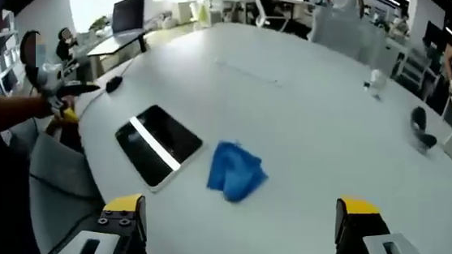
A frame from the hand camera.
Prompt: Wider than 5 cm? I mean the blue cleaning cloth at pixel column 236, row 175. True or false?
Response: True.

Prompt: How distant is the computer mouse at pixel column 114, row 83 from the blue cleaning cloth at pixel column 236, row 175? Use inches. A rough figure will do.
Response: 24 in.

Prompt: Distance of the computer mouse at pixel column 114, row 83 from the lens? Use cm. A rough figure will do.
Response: 56 cm.

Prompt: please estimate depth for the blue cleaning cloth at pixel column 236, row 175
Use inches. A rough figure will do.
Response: 12 in.

